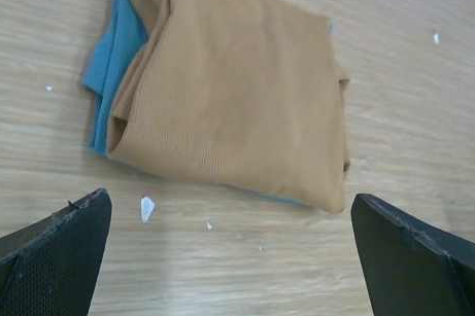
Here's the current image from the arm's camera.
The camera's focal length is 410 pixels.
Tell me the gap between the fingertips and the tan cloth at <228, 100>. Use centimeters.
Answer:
12.5 cm
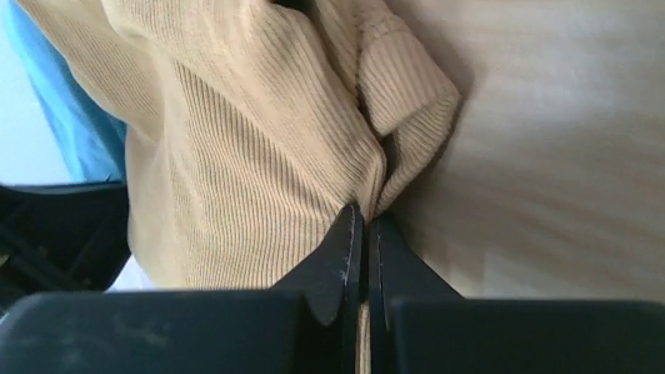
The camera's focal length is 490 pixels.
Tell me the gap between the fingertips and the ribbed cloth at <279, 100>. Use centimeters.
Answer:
4.6 cm
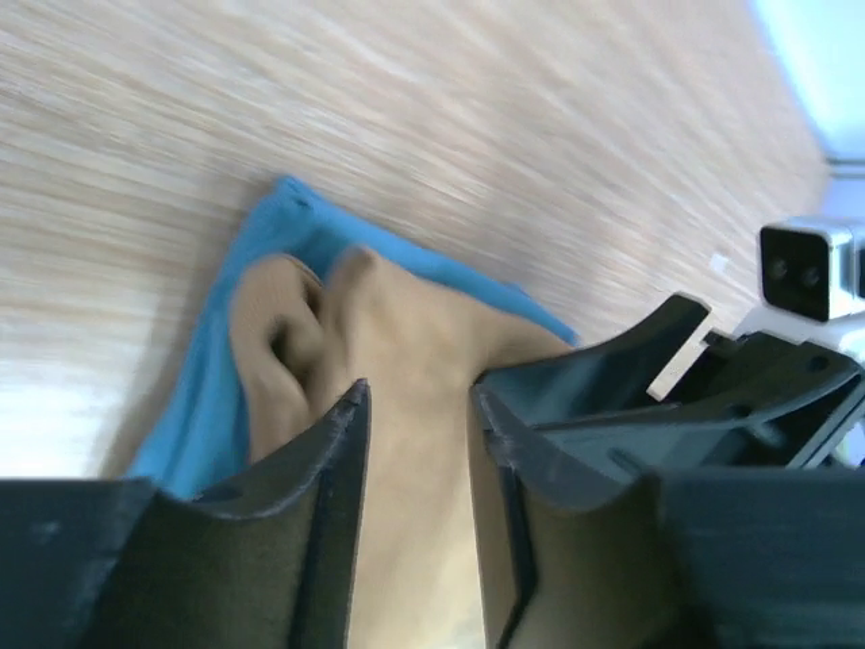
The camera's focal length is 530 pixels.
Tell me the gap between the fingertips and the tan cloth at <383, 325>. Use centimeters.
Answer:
5.1 cm
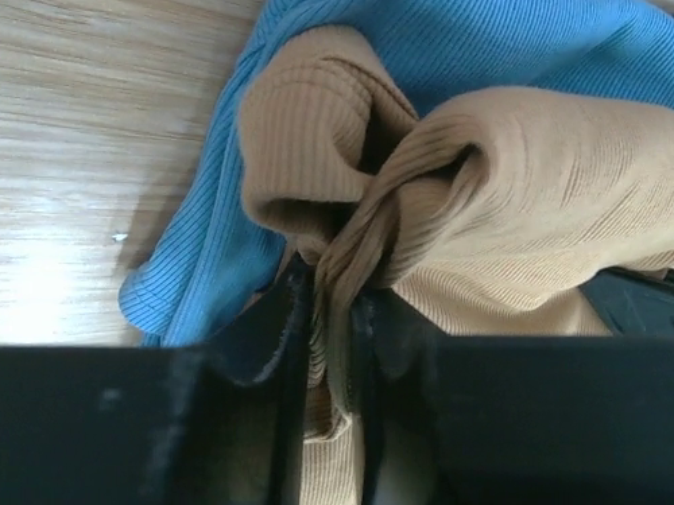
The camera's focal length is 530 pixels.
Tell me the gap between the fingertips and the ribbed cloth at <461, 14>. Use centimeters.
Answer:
7.2 cm
